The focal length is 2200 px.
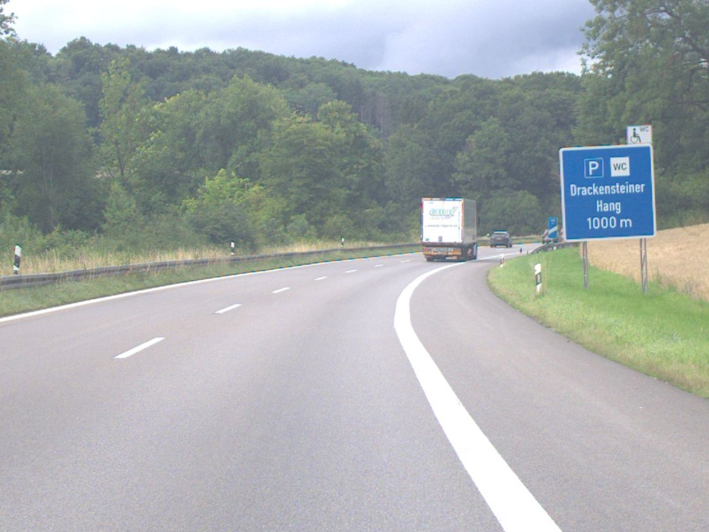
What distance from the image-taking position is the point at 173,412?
63.7ft

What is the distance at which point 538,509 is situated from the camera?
12.8 meters

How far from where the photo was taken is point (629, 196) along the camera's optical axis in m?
71.5

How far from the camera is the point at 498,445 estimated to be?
662 inches

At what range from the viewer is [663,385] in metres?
23.7

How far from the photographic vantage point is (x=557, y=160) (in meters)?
71.6

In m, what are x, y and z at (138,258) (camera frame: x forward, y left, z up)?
(71.16, 6.98, 0.23)

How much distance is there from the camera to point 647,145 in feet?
235

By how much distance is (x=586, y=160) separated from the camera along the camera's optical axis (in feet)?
234

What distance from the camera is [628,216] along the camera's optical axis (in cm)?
7153

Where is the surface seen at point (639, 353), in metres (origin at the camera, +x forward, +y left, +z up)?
(29.26, -3.78, -1.16)

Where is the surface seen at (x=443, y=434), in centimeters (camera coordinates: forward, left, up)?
(1776, -71, -135)
